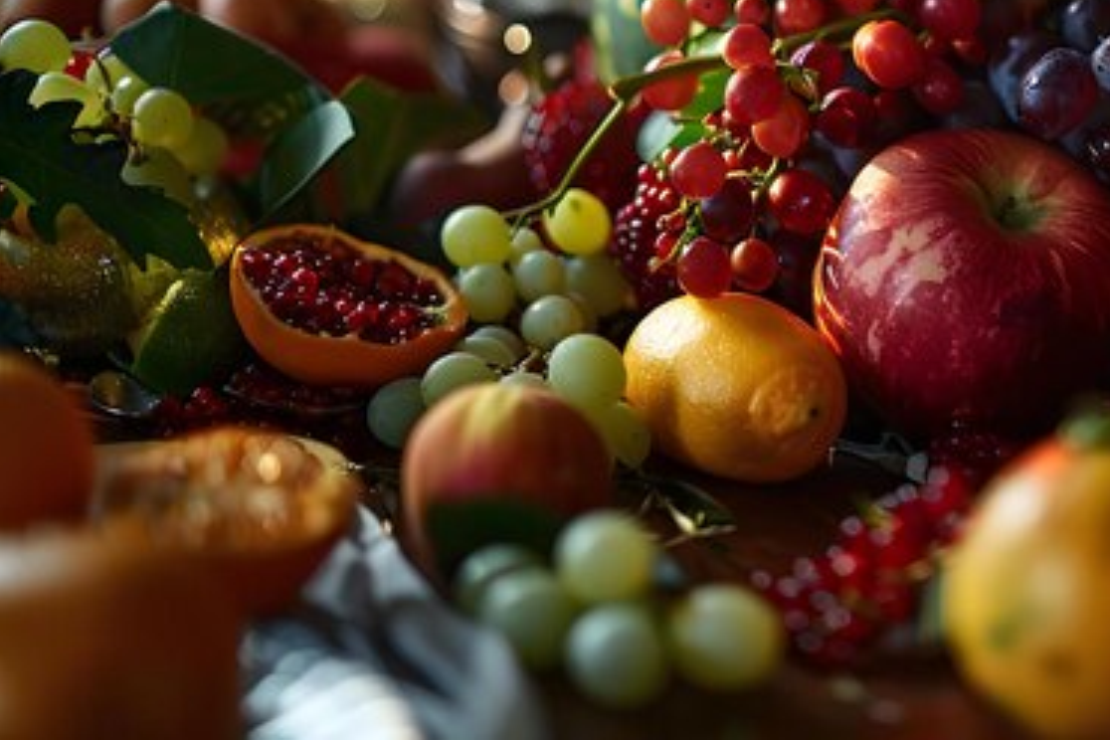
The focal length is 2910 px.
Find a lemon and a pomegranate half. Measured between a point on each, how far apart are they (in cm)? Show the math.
Lemon: pixel (735, 386), depth ≈ 69.0 cm
Pomegranate half: pixel (341, 305), depth ≈ 73.2 cm
Offset across the image ≈ 10.2 cm
Depth offset = 73.2 - 69.0 = 4.2 cm
Straight-line distance = √(offset across the image² + depth offset²) = √(10.2² + 4.2²) = 11.0 cm
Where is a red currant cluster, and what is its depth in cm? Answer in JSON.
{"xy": [825, 82], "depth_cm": 74.0}
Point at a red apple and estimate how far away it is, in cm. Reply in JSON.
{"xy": [977, 281], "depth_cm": 69.4}
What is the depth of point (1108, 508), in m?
0.54
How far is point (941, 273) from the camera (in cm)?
69.6
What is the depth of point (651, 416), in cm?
70.7
